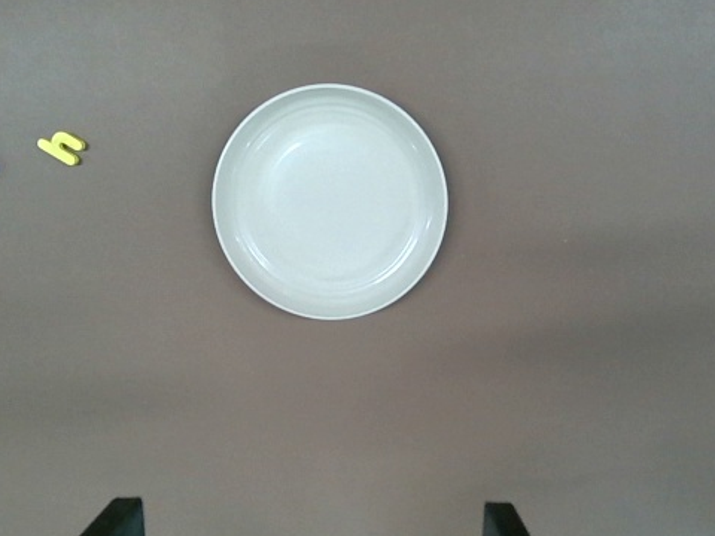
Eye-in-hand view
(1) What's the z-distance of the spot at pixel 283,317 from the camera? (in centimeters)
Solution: 53.8 cm
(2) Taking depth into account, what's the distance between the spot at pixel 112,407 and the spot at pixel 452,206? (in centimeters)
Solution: 38.0 cm
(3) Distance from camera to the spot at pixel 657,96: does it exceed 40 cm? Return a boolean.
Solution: true
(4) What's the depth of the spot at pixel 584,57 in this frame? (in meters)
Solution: 0.486 m
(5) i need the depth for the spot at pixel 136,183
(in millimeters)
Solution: 510 mm
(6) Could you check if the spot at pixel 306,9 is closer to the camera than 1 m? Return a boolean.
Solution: true
